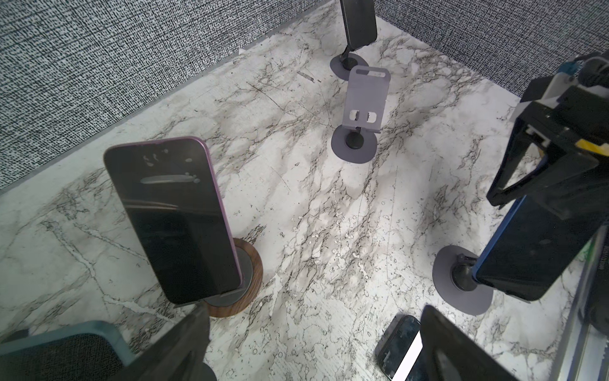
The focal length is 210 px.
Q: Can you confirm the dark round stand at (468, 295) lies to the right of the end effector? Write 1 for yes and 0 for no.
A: 1
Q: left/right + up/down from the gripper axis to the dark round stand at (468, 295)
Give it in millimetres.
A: right: 211 mm / down: 156 mm
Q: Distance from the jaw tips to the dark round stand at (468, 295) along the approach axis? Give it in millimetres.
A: 135 mm
